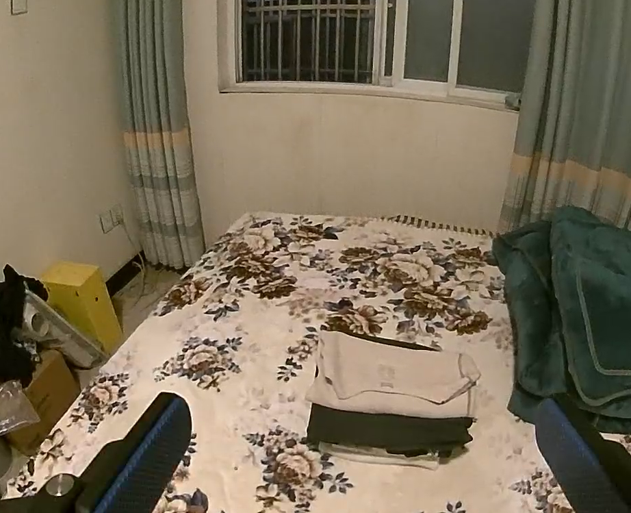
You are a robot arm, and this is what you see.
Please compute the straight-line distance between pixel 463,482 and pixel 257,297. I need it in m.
Around 0.82 m.
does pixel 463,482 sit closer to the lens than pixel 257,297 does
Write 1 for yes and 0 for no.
1
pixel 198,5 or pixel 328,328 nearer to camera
Pixel 328,328.
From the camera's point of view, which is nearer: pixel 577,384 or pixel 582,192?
Pixel 577,384.
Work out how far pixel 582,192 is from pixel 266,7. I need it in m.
Around 1.76 m.
